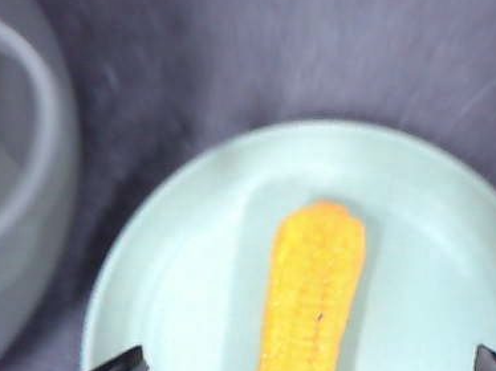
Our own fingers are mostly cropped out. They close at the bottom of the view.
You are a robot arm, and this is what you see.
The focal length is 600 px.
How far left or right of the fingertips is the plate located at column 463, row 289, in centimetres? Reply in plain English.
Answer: To be in line with the plate located at column 463, row 289, the fingertips should slide 7.0 centimetres to the right.
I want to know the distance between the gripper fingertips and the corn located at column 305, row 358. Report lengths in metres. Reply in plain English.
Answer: The corn located at column 305, row 358 lies roughly 0.105 metres from the fingertips.
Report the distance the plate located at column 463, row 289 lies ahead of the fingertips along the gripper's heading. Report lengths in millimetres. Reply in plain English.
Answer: Along where the gripper points, the separation between its tips and the plate located at column 463, row 289 is 135 millimetres.
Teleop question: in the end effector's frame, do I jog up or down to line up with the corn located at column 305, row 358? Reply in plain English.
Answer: In the gripper frame, pointing straight at the corn located at column 305, row 358 requires the gripper to move down.
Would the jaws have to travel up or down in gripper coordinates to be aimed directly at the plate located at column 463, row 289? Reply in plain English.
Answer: In the gripper's frame, pointing straight at the plate located at column 463, row 289 requires the gripper to move down.
